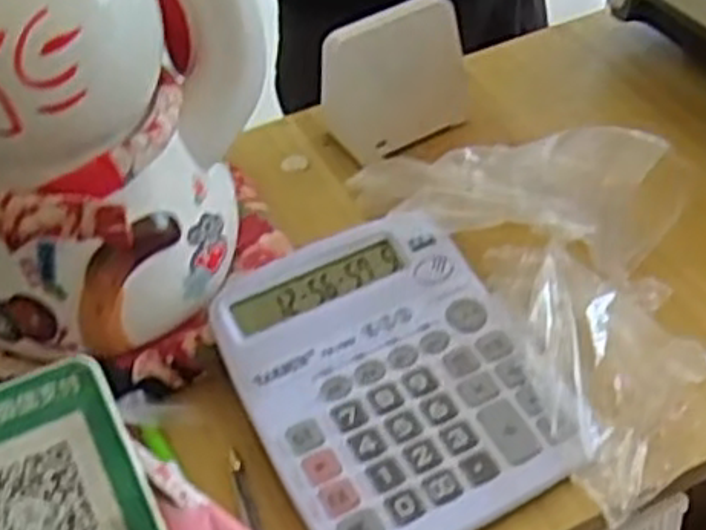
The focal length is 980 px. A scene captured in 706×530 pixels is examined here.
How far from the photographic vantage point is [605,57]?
71.7 cm

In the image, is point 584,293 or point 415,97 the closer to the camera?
point 584,293

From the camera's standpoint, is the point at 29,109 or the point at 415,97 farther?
the point at 415,97

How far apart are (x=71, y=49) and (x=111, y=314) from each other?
141 mm

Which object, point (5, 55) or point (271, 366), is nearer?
point (5, 55)

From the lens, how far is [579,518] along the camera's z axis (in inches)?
17.24

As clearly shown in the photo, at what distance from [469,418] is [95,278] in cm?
19.6

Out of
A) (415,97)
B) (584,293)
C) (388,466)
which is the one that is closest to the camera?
(388,466)

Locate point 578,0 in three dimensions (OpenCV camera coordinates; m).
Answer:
(0.659, -0.774, 2.812)

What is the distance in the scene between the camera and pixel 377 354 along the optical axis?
506 millimetres

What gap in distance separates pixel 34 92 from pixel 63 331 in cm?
12.8

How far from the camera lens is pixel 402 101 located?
0.656 metres

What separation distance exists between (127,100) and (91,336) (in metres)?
0.122

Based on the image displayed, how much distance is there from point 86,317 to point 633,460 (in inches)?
10.81

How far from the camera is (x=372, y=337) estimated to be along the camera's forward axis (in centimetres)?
51.1

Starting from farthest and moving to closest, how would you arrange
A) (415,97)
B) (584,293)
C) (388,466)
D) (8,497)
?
(415,97), (584,293), (388,466), (8,497)

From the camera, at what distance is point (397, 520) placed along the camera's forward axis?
0.441 metres

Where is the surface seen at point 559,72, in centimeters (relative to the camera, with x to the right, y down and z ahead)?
(15.3, -14.2, 71.2)

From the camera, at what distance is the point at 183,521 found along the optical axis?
0.459 m

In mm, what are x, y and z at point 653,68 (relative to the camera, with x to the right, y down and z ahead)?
(221, -145, 703)

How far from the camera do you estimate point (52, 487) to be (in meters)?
0.420

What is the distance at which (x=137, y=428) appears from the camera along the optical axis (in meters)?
0.507

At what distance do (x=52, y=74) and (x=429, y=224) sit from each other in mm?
212
